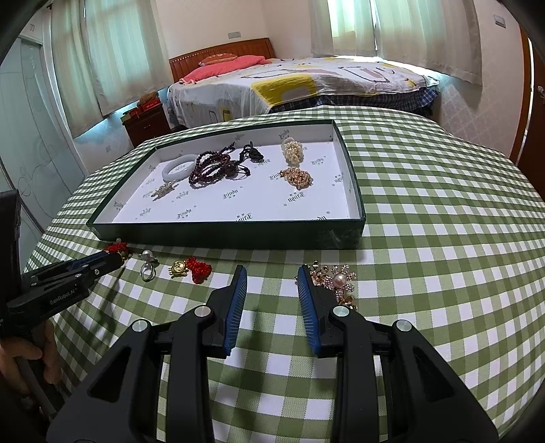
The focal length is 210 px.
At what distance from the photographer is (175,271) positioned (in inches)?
6.70

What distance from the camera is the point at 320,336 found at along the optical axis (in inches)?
2.44

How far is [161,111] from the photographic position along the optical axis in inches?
67.54

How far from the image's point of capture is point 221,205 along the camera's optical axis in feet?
0.749

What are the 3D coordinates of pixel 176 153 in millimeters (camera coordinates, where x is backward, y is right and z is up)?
(-350, -180, 124)

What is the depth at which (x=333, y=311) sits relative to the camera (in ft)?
0.231

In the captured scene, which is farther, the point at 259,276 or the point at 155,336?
the point at 259,276

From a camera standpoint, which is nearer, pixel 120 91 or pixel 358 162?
pixel 358 162

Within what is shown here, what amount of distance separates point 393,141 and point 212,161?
0.294 meters

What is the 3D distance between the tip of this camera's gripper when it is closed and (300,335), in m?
0.044

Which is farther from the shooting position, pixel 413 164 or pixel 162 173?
pixel 162 173

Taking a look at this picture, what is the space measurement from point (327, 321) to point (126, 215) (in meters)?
0.302

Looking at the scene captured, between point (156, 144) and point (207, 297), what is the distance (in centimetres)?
47.4

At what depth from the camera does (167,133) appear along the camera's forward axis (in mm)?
1886

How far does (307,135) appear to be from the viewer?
0.301 meters

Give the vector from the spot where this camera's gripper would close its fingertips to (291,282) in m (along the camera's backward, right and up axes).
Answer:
(-0.024, 0.013, -0.010)

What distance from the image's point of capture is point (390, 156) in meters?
0.256

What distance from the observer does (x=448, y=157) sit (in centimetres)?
24.2

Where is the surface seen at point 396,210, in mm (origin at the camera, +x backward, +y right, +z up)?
(-184, 124, 9)

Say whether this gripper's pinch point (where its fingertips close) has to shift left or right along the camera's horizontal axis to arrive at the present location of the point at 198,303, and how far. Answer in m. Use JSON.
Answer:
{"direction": "left", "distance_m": 0.060}

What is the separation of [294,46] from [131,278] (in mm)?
2733

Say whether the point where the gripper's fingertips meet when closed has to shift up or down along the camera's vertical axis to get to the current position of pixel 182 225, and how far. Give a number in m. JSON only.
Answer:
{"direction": "up", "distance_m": 0.032}

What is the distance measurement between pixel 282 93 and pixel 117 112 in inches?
89.07

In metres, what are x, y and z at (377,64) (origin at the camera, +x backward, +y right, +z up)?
(-1.053, 0.747, 1.112)

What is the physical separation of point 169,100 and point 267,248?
233.8 cm

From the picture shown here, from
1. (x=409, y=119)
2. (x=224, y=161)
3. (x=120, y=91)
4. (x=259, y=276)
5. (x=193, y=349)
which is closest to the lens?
(x=193, y=349)

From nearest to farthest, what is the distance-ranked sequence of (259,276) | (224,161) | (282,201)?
(259,276)
(282,201)
(224,161)
